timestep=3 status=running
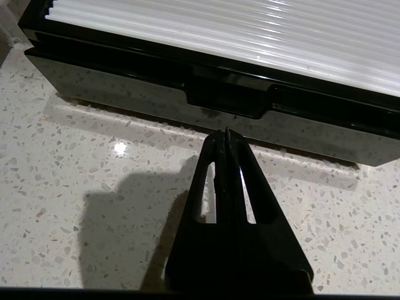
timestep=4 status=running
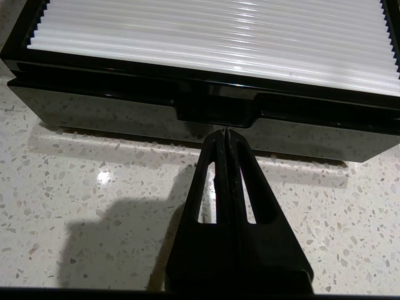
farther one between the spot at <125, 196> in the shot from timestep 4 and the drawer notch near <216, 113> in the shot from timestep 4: The spot at <125, 196> in the shot from timestep 4
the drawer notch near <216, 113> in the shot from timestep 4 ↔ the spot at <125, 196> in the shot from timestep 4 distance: 8.0 cm
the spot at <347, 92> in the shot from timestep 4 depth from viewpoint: 14.0 cm
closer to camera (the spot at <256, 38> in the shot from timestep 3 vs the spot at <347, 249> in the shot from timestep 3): The spot at <256, 38> in the shot from timestep 3
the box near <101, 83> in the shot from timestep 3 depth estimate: 15.4 cm
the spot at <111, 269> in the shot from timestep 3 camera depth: 16.1 cm
